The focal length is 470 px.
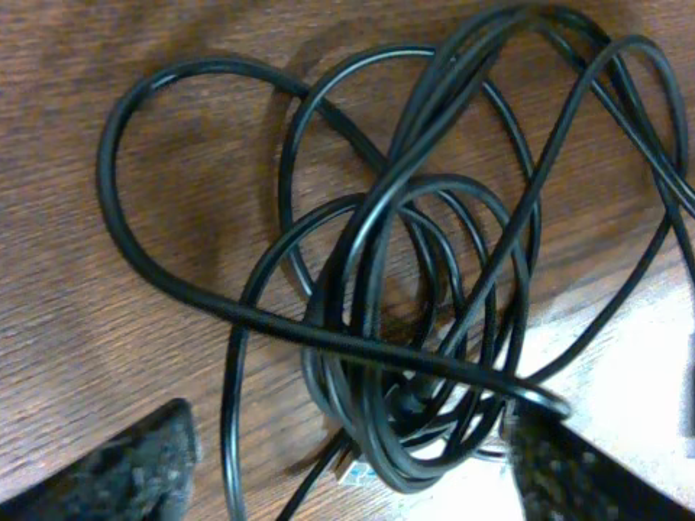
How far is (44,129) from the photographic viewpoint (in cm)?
9.5

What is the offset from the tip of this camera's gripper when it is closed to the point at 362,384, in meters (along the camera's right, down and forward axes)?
(0.001, -0.009, 0.001)

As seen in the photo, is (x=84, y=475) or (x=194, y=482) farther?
(x=194, y=482)

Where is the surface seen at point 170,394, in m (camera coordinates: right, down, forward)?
(-0.044, 0.033, 0.118)

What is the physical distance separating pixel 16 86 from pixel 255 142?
4.7 cm

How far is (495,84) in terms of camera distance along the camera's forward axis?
0.446 feet

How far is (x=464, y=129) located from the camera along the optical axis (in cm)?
13.5

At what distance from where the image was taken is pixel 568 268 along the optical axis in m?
0.168

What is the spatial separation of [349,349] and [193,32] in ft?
0.246

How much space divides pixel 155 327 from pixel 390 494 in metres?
0.098

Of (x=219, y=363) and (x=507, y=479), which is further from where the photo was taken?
(x=507, y=479)

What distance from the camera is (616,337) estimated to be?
0.190 metres

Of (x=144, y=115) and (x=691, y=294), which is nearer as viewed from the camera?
(x=144, y=115)

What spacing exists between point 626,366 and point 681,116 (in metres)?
0.104

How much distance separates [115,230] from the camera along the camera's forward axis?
0.334ft

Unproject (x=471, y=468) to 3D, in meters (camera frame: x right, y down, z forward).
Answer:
(0.046, 0.077, 0.172)

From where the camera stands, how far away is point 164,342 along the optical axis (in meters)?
0.115

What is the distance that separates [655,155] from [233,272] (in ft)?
0.501

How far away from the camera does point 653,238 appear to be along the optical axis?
0.183m

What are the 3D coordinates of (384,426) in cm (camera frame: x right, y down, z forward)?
(0.8, 3.6, 10.1)

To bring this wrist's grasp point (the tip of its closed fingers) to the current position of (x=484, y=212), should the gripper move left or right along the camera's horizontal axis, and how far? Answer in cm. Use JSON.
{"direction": "right", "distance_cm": 4.0}

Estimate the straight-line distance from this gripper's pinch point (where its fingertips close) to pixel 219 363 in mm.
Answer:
45

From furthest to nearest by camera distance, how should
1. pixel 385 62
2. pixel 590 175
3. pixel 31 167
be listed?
1. pixel 590 175
2. pixel 385 62
3. pixel 31 167

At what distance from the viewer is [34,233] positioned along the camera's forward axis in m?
0.098

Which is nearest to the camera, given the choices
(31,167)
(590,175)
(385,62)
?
(31,167)

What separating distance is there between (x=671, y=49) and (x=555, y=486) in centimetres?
16.4

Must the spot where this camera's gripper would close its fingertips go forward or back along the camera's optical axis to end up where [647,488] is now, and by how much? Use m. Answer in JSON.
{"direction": "back", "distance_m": 0.033}
